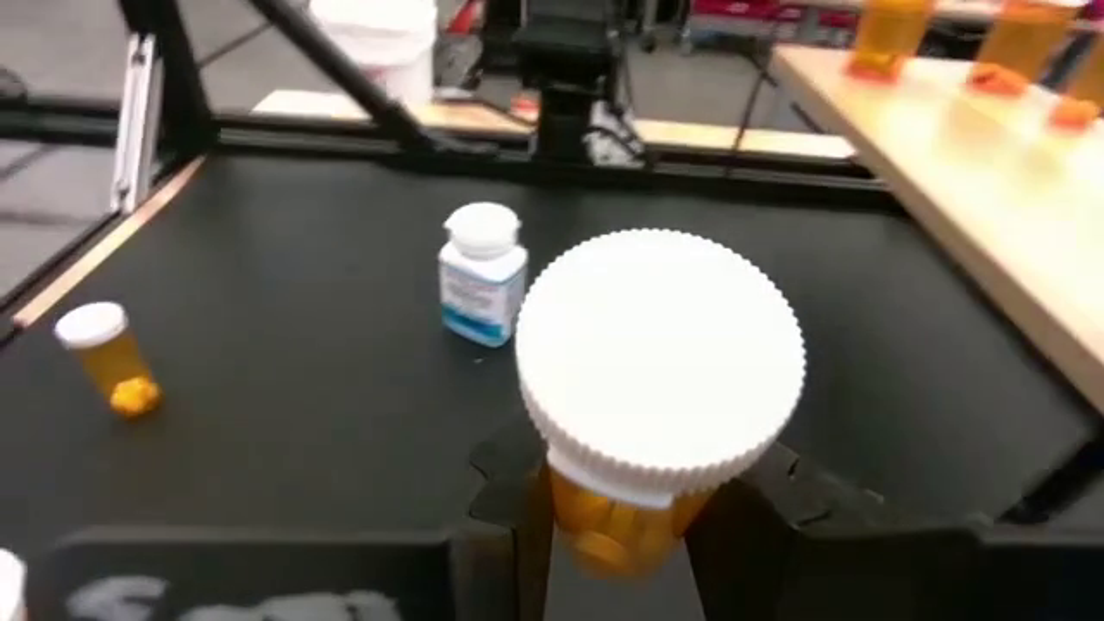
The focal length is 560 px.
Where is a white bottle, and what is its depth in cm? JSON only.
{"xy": [485, 259], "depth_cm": 33.7}
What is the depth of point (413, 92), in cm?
220.1
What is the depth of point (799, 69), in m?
0.412
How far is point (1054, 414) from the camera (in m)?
0.368
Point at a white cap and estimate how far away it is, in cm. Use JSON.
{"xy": [661, 345], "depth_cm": 5.3}
